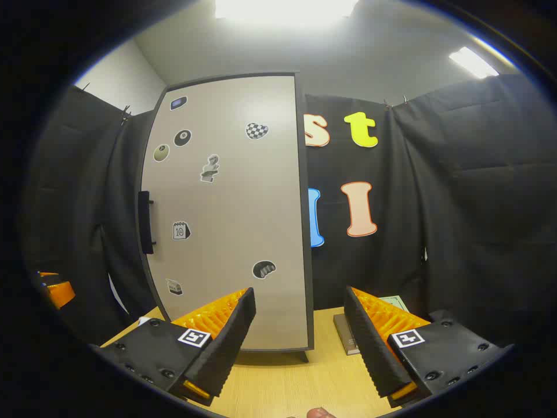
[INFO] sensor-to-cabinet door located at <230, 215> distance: 35cm.
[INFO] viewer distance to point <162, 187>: 35cm.
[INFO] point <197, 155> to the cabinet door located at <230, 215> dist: 16cm.
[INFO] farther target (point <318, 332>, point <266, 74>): Point <318, 332>.
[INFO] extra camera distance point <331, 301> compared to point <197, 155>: 59cm.
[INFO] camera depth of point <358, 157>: 92cm.
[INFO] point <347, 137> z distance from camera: 92cm.
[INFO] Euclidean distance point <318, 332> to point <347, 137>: 108cm.
